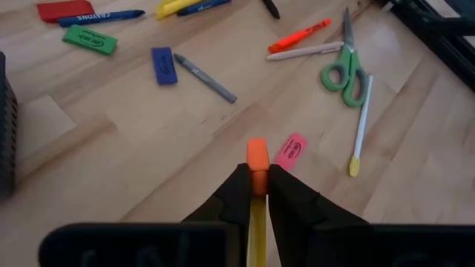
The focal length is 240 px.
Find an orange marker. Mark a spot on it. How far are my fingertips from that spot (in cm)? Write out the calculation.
Where the fingertips would meet: at (261, 177), depth ≈ 11.0 cm
Orange marker: at (257, 160), depth ≈ 10.3 cm
Ahead = object depth − fingertip depth = 10.3 − 11.0 = -0.7 cm
Right of the fingertips ≈ -0.2 cm
Down from the fingertips ≈ -0.8 cm
Straight-line distance = √(ahead² + right² + down²) = √((-0.7)² + (-0.2)² + (-0.8)²) = 1.1 cm
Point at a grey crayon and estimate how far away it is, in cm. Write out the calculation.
Position in the image: (218, 88)
Edges: (173, 53), (234, 101)
Size in the image = √((234 − 173)² + (101 − 53)²) = 78 px
Real size ≈ 8.8 cm
Distance from the camera = focal length × real size / size in the image = 240 × 8.8 / 78 = 27.1 cm
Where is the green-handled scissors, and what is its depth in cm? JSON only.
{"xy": [346, 66], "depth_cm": 35.3}
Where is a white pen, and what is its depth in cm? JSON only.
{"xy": [327, 47], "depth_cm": 36.0}
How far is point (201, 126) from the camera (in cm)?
26.0
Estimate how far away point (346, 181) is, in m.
0.30
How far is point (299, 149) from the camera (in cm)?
28.3
